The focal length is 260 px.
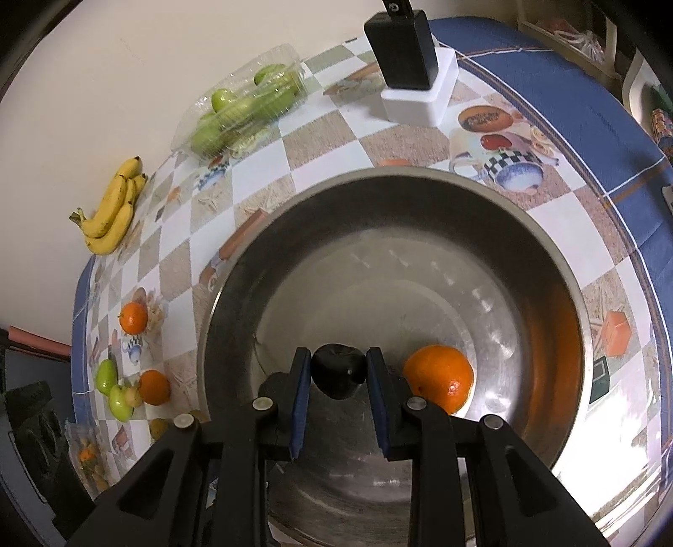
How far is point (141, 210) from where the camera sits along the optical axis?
34.9 cm

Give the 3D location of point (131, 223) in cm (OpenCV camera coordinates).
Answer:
(-38.5, -12.5, 36.3)

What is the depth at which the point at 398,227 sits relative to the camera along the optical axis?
0.505 feet

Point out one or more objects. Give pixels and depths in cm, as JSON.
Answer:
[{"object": "orange", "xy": [440, 377], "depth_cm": 10.1}]

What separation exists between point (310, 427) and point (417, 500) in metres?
0.117

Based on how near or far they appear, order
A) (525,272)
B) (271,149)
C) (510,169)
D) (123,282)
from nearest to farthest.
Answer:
1. (525,272)
2. (510,169)
3. (271,149)
4. (123,282)

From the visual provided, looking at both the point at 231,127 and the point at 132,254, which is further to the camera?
the point at 132,254

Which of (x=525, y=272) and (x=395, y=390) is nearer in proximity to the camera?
(x=395, y=390)

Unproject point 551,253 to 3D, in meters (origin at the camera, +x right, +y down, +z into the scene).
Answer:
(0.104, -0.017, 0.091)

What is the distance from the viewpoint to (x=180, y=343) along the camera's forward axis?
215 millimetres

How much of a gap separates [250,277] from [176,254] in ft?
0.484

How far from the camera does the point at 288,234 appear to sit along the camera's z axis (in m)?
0.166

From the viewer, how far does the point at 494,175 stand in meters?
0.141

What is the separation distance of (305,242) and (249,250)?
0.038 m

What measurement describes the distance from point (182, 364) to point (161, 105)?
408 mm

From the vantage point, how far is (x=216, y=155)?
276 mm

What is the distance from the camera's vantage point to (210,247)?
226mm

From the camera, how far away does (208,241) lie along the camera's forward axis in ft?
0.753
